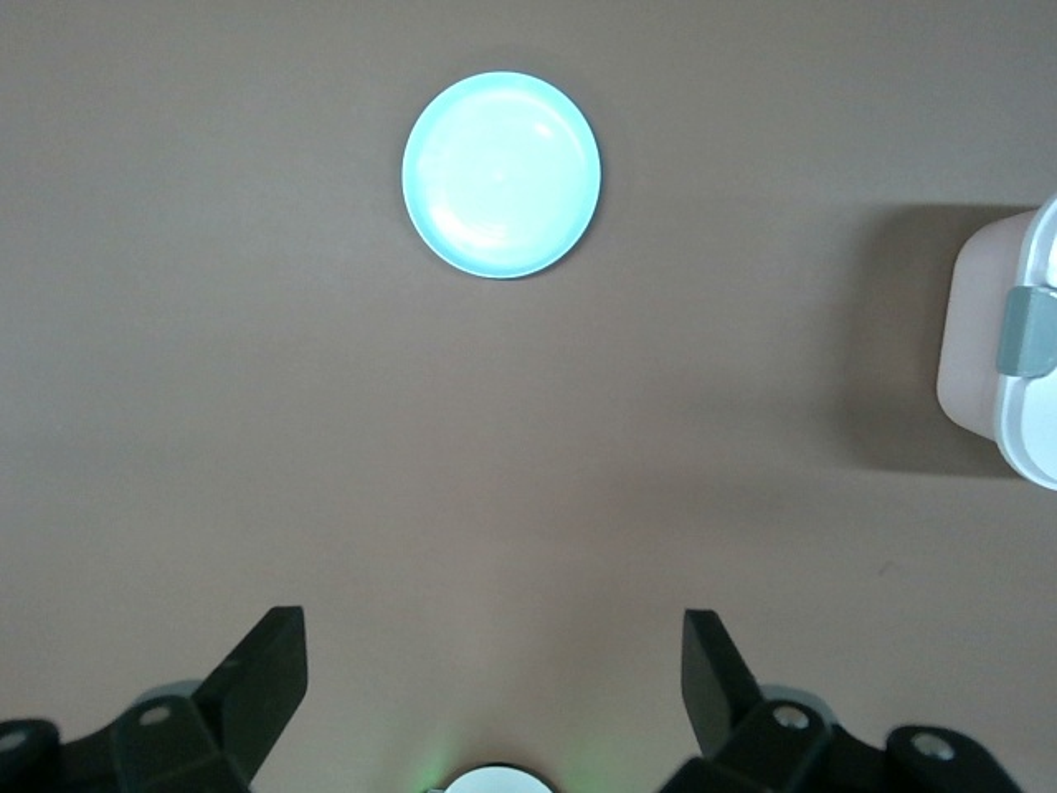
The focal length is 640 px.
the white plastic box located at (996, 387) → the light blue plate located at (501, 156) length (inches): 18.1
